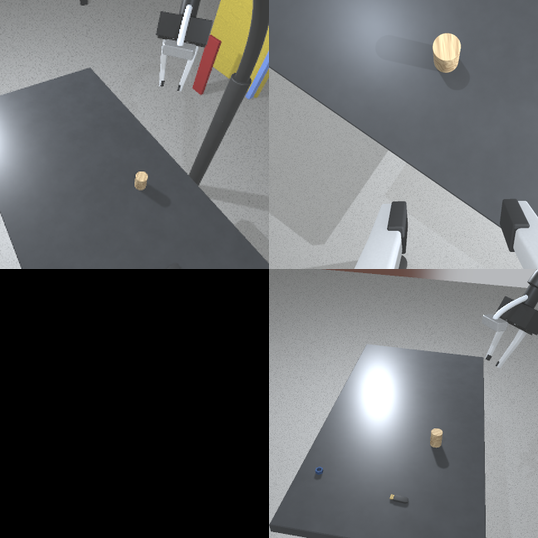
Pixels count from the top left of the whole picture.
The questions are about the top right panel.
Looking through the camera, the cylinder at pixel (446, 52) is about 32.3 cm away.
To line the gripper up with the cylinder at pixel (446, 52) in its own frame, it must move 3.3 cm up.
